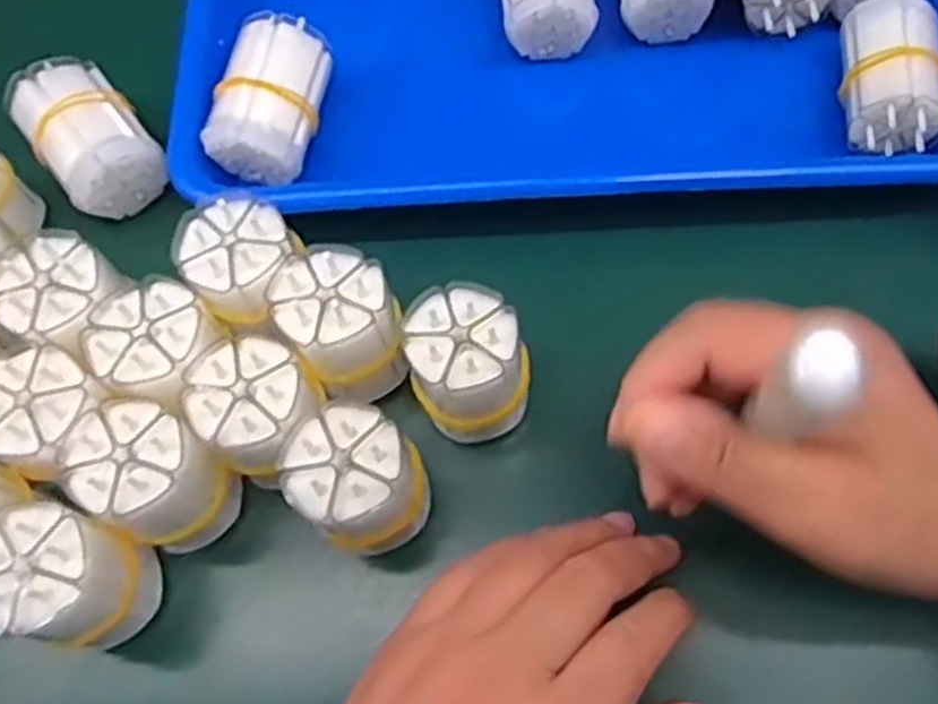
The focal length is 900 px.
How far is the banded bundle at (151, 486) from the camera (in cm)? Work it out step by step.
Opposite edges: (74, 426), (229, 529)
Physical size ≈ 6.3 cm
Size in the image = √((229 − 74)² + (529 − 426)²) = 186 px
Depth = focal length × physical size ÷ size in the image = 900 × 6.3 ÷ 186 = 30.5 cm
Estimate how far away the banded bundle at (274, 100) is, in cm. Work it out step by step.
Opposite edges: (295, 19), (243, 182)
Physical size ≈ 7.0 cm
Size in the image = √((295 − 243)² + (182 − 19)²) = 171 px
Depth = focal length × physical size ÷ size in the image = 900 × 7.0 ÷ 171 = 36.8 cm
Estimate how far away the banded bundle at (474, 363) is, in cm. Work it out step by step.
Opposite edges: (464, 282), (464, 444)
Physical size ≈ 5.7 cm
Size in the image = 444 − 282 = 162 px
Depth = focal length × physical size ÷ size in the image = 900 × 5.7 ÷ 162 = 31.7 cm
